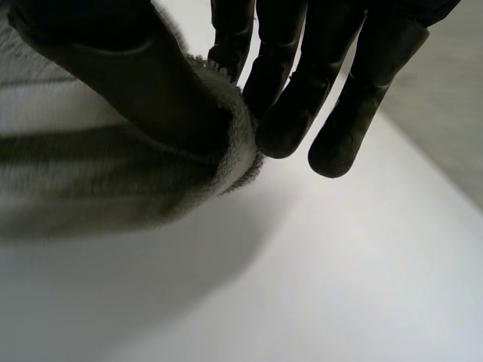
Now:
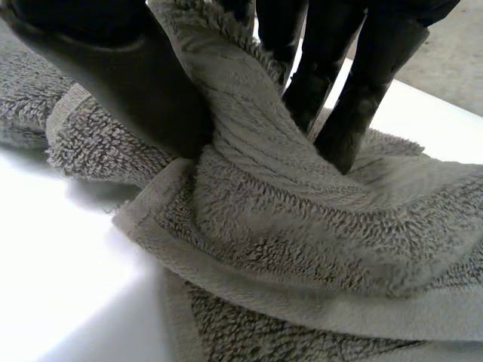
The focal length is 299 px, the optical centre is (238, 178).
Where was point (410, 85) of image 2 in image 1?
[383, 114]
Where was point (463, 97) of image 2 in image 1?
[424, 141]
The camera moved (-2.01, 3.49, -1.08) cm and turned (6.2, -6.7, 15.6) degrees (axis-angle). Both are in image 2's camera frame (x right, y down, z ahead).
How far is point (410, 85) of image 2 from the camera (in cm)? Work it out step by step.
In image 1: (383, 114)
Lens distortion: small
With the camera's turn undone = (383, 114) rotated by (-6.2, 6.7, -15.6) degrees = (405, 101)
Shift in y = 101 - 85 = 16 px
Pixels from centre = 101 - 178 = -77 px
Depth = (focal length * move down - pixels from centre * move ahead) / shift = (299 * 3.49 - (-77) * (-1.08)) / 16 = (1043.51 - 83.16) / 16 = 960.35 / 16 = 60.0 cm
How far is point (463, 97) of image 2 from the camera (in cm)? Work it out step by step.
In image 1: (424, 141)
Lens distortion: small
With the camera's turn undone = (424, 141) rotated by (-6.2, 6.7, -15.6) degrees = (458, 115)
Shift in y = 115 - 97 = 18 px
Pixels from centre = 115 - 178 = -63 px
Depth = (focal length * move down - pixels from centre * move ahead) / shift = (299 * 3.49 - (-63) * (-1.08)) / 18 = (1043.51 - 68.04) / 18 = 975.47 / 18 = 54.2 cm
